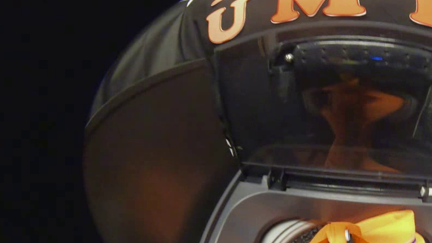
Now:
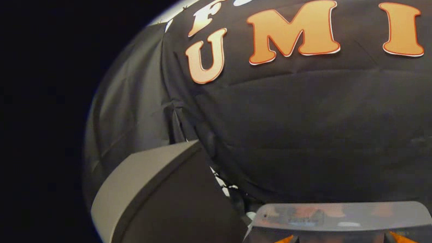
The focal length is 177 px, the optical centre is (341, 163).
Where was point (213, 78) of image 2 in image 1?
[231, 37]
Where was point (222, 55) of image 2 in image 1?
[243, 16]
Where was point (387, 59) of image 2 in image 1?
[413, 27]
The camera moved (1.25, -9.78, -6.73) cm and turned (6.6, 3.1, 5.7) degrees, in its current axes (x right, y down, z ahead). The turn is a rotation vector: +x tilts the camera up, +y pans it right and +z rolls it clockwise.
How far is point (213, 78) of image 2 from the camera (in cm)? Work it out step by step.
Match in image 1: (231, 37)
Lens distortion: too large to triangulate
Depth by eye ≈ 59.1 cm
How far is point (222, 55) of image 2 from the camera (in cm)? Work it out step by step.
Match in image 1: (243, 16)
Lens distortion: too large to triangulate
Depth by eye ≈ 51.8 cm
